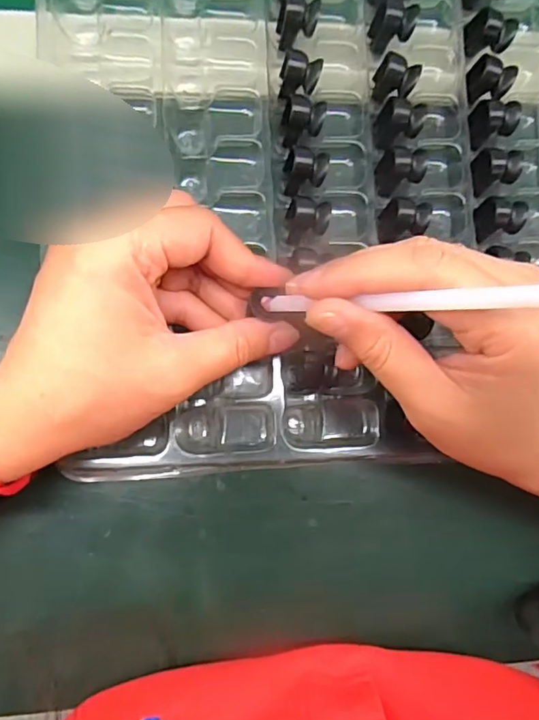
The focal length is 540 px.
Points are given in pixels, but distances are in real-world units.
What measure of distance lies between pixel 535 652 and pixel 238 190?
26.4 cm

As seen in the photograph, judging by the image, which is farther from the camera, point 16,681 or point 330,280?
point 16,681

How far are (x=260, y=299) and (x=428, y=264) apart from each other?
0.070m

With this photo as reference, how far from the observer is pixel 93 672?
0.824ft

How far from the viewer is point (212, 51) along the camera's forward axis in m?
0.283

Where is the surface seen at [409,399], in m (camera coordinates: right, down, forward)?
(0.051, 0.015, 0.199)

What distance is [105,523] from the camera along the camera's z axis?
0.863 ft

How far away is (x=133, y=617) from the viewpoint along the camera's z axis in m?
0.257

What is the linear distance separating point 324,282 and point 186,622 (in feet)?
0.583

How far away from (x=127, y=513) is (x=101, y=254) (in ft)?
0.447

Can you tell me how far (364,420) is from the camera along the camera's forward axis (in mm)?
262

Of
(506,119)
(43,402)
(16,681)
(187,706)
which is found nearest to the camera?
(43,402)

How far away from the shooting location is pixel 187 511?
0.877ft

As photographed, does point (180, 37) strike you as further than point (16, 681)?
Yes

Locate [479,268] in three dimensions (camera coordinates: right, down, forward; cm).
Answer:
(7.2, -3.1, 19.0)

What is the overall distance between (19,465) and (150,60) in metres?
0.209

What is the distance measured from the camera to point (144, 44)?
11.05 inches

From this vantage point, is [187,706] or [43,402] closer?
[43,402]

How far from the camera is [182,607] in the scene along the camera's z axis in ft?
0.851

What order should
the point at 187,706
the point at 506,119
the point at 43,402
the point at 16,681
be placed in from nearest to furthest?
the point at 43,402 → the point at 187,706 → the point at 16,681 → the point at 506,119

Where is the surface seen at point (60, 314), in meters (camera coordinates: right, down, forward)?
(-0.071, -0.015, 0.187)

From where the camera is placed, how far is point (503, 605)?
274 millimetres

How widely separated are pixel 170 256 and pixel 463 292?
101 millimetres
